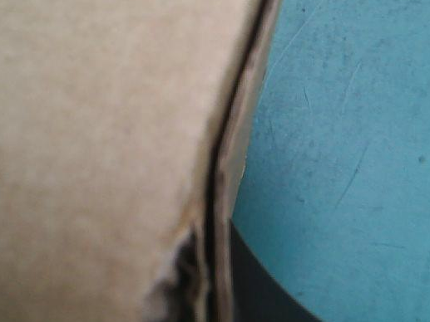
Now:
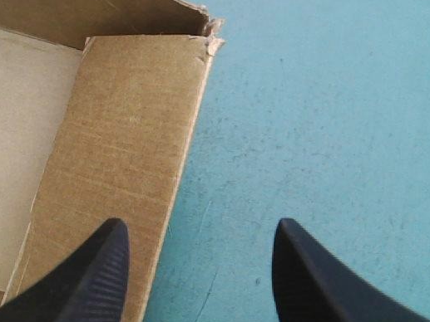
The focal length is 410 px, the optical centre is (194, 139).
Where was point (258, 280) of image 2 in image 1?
[422, 158]
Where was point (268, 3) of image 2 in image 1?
out of view
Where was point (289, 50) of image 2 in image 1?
out of view
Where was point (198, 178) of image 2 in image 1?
[343, 38]
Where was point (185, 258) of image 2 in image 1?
[326, 129]
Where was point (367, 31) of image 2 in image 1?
out of view
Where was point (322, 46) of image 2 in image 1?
out of view
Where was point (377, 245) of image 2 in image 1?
out of view
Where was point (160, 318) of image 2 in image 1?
[296, 194]
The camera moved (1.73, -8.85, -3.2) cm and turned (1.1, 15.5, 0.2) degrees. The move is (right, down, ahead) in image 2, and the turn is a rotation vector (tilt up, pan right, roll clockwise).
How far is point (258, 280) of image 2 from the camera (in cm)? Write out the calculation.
Same point in image 1: (422, 158)
Lens distortion: small
Corrected for the turn = (422, 158) rotated by (-1.1, -15.5, -0.2) degrees = (293, 163)
Shift in y = 163 - 280 = -117 px
Pixels from centre = 163 - 139 = 24 px
Depth = (focal length × move down - pixels from centre × move ahead) / shift = (410 × (-8.85) - 24 × (-3.2)) / (-117) = (-3628.5 - (-76.8)) / (-117) = -3551.7 / (-117) = 30.4 cm
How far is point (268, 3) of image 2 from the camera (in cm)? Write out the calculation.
Same point in image 1: out of view, so can't triangulate
Estimated depth ≈ 33.2 cm
